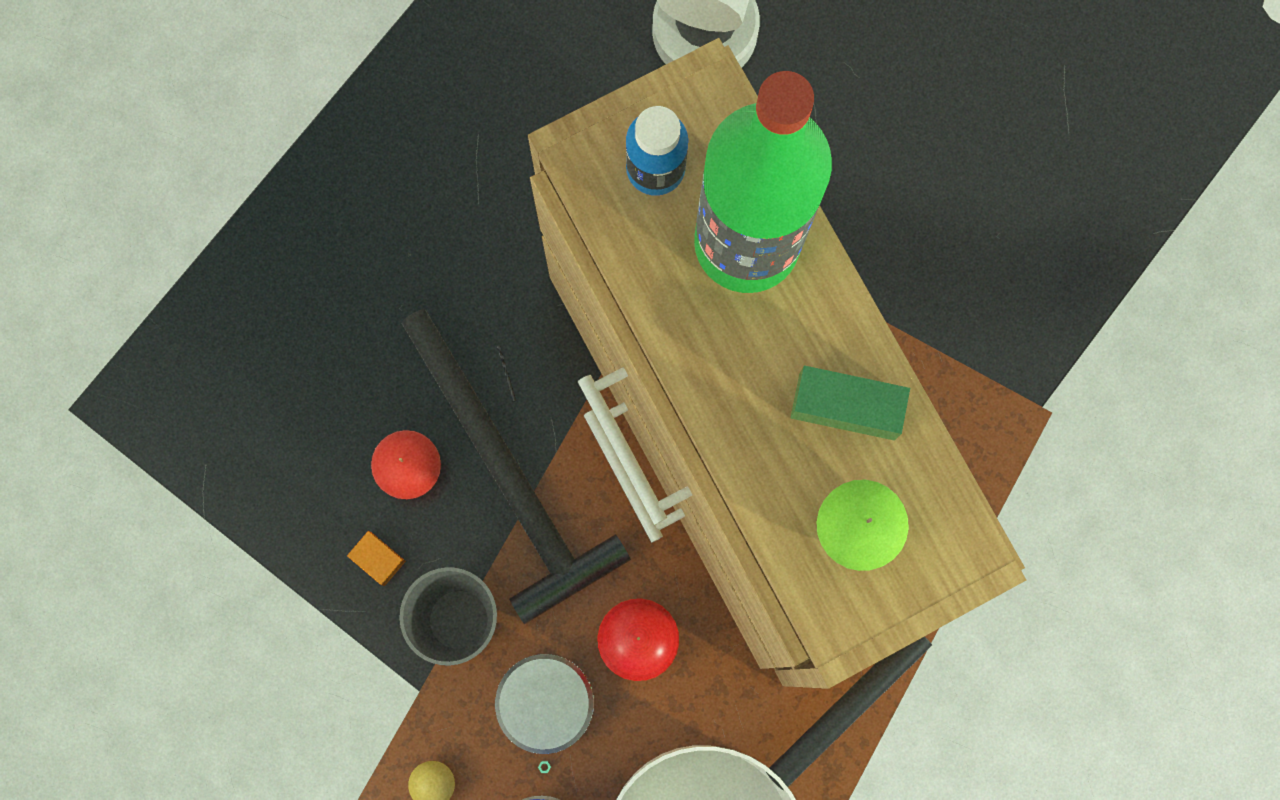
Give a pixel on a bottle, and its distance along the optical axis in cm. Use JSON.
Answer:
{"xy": [656, 151], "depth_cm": 112.7}

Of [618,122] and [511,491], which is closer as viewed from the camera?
[618,122]

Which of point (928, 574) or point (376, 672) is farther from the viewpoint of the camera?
point (376, 672)

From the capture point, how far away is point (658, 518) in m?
1.25

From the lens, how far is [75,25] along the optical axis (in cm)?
255.4

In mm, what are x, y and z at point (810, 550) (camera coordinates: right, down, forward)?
(118, 104, 1167)

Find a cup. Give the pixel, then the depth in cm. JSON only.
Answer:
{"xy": [448, 616], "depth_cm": 149.9}

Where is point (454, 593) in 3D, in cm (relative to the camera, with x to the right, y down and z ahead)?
(-16.5, 17.2, 150.2)

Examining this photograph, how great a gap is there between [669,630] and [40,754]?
1.31 meters

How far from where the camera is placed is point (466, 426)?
1.51m

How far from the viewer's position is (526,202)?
5.139 ft

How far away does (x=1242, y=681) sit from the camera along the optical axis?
2.40m

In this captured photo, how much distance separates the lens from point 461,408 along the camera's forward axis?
59.39 inches

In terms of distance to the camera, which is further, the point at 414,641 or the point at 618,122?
the point at 414,641

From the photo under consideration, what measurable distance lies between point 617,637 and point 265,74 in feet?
4.63

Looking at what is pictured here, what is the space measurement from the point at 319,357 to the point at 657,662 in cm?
41.7

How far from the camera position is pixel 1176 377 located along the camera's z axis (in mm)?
2476

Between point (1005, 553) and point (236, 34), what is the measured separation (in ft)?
5.78

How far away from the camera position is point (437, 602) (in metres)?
1.50
